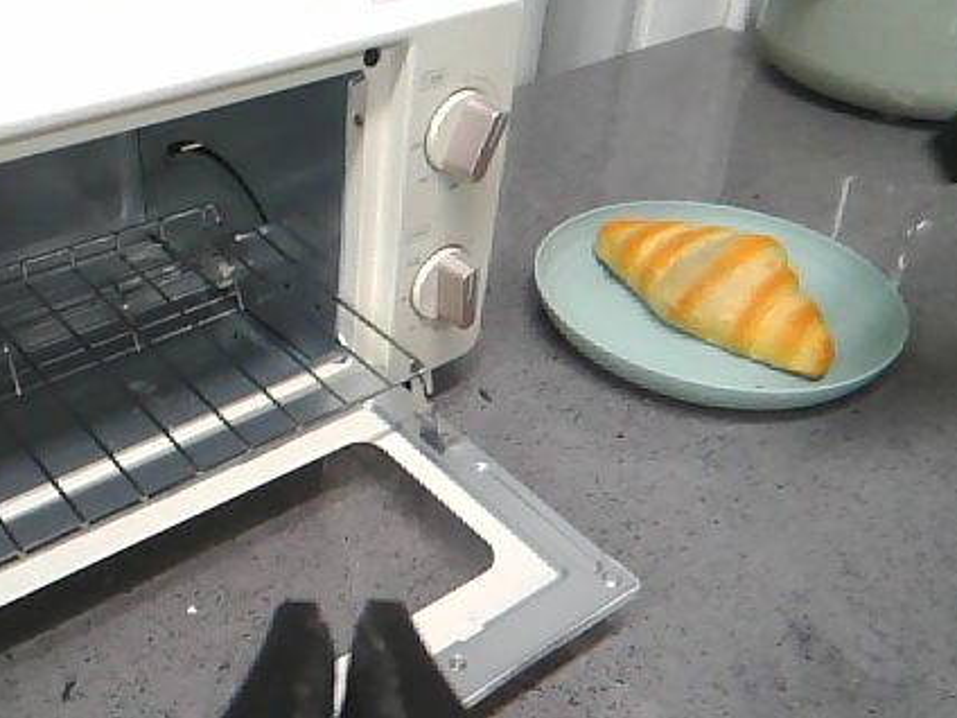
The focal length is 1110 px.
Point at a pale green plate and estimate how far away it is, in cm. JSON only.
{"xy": [599, 314], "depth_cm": 62.7}
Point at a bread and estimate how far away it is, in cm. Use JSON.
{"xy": [725, 285], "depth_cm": 59.3}
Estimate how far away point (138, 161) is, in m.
0.556
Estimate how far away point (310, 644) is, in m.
0.100
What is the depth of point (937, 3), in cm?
78.9
